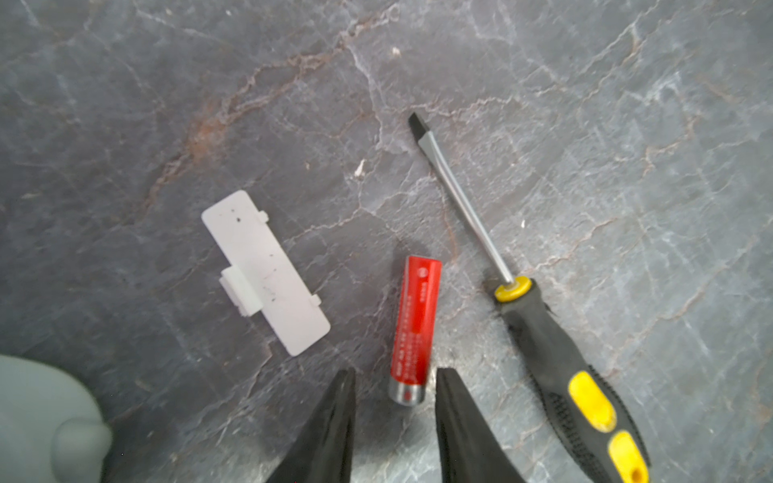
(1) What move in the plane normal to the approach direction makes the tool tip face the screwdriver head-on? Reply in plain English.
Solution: In the plane at right angles to the fingers, the tool must move to align with the screwdriver by 2.8 inches to the right and 0.4 inches down.
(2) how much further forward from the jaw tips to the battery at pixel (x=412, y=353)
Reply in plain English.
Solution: In the gripper's forward direction, the gap from the tips to the battery measures 0.2 inches.
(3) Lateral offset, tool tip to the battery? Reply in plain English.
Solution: The sideways correction needed to align the end effector with the battery is 0.3 inches to the right.
